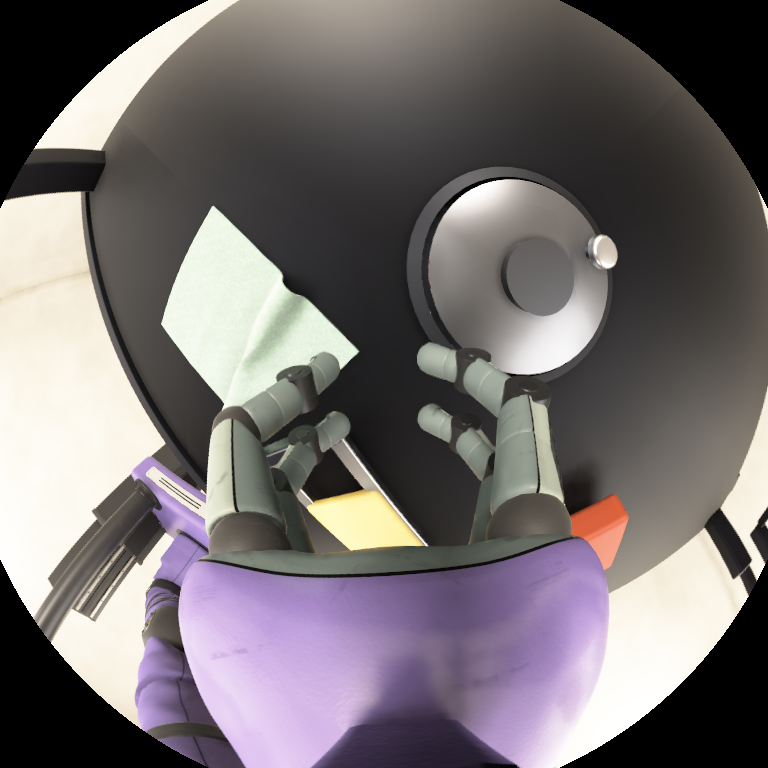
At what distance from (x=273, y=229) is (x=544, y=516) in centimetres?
23.4

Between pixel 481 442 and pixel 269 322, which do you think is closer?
pixel 481 442

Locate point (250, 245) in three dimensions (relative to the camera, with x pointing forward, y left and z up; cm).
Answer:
(17.4, 11.4, 11.8)

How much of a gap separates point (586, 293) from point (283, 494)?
215 millimetres

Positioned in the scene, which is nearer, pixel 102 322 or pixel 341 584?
pixel 341 584

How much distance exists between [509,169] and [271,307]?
0.678 feet

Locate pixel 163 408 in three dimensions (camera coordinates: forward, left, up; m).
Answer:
(0.280, 0.331, -0.037)

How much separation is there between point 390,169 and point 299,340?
0.156 meters

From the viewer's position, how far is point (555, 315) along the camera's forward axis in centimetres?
14.1

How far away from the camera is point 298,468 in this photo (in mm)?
107

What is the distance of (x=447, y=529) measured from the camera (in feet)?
0.900

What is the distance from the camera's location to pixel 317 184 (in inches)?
5.89

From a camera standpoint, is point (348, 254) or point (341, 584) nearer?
point (341, 584)

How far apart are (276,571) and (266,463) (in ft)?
0.129

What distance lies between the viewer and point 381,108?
0.376 ft

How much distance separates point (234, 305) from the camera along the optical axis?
19.9cm

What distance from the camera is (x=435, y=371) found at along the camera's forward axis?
11.6cm

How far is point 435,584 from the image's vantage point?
2.5cm

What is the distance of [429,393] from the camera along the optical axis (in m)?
0.206

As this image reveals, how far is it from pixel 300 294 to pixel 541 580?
212 millimetres

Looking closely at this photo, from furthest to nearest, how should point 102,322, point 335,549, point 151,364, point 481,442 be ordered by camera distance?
point 102,322
point 335,549
point 151,364
point 481,442

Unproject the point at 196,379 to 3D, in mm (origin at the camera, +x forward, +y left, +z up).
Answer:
(243, 221, 5)

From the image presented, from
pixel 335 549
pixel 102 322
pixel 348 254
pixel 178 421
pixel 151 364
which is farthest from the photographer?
pixel 102 322
